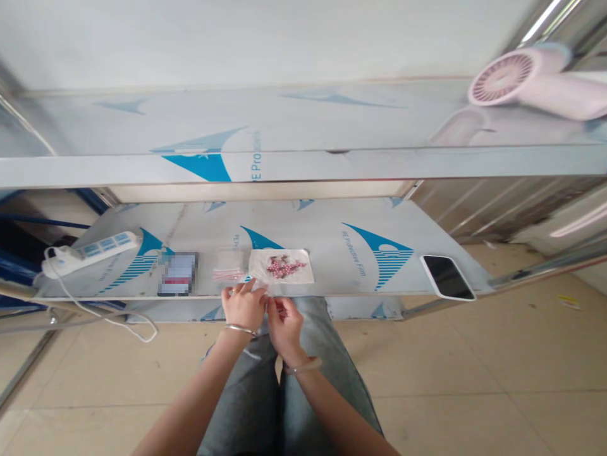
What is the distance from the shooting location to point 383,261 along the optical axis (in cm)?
62.4

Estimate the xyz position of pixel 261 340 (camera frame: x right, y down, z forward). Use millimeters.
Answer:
(-88, 312, 411)

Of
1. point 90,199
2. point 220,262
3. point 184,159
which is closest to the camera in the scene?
point 184,159

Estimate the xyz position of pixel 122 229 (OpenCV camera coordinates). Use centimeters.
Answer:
(-61.6, 0.5, 57.8)

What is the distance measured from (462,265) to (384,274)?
205mm

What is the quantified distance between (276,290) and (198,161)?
459 mm

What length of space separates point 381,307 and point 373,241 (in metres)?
0.49

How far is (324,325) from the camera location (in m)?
0.46

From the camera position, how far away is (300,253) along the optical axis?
611 mm

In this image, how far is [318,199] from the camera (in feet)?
2.74

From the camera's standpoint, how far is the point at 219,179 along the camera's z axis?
6.47 inches

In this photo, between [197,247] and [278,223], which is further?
[278,223]

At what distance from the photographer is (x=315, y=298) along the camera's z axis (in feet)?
1.69

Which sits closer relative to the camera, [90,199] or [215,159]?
[215,159]

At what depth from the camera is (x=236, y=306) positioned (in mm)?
337

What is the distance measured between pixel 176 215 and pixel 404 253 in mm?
763

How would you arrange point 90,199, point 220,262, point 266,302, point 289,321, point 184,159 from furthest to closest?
point 90,199 → point 220,262 → point 266,302 → point 289,321 → point 184,159

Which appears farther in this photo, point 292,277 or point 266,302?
point 292,277

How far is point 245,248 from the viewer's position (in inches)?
23.31

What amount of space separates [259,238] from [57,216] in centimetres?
92.3

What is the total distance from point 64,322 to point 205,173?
1250 mm

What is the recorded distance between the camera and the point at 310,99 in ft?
1.23

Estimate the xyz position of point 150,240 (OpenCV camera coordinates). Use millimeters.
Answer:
(-489, 54, 563)
